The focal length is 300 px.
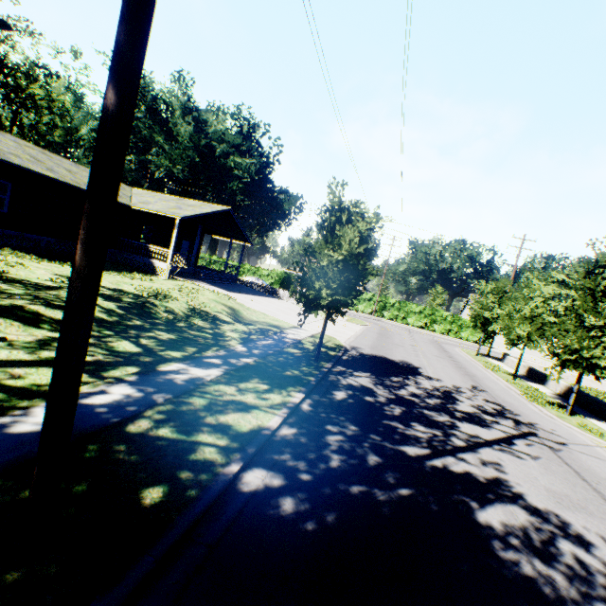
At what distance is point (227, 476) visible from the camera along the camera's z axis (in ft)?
13.9

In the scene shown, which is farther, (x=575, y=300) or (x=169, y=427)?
(x=575, y=300)

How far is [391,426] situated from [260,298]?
63.9 ft

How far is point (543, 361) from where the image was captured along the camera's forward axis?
42812 mm

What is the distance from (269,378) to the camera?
8.49 m

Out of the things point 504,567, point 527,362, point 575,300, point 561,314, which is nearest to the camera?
point 504,567

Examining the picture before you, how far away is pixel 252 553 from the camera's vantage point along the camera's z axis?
10.9 ft

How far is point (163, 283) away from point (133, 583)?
16.2m

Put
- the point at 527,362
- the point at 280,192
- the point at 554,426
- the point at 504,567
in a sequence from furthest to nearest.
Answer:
the point at 280,192
the point at 527,362
the point at 554,426
the point at 504,567

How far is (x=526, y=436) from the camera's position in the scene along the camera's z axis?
928 centimetres

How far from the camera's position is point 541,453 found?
27.1 ft

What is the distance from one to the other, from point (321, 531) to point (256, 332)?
10897 mm

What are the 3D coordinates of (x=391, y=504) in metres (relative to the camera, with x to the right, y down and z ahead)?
(1.37, 3.11, 4.69)

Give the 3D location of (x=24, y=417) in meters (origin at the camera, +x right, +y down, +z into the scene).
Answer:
(-4.06, 1.66, 4.41)

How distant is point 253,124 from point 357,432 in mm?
75997

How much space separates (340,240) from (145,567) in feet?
31.4

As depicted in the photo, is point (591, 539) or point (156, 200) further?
point (156, 200)

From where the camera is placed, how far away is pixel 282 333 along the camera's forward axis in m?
15.2

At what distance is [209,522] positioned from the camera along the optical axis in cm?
359

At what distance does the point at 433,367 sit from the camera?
16.8 metres

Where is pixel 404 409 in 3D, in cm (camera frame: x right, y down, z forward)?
(303, 318, 903)

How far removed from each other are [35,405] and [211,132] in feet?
254

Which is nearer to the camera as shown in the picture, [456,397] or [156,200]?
[456,397]
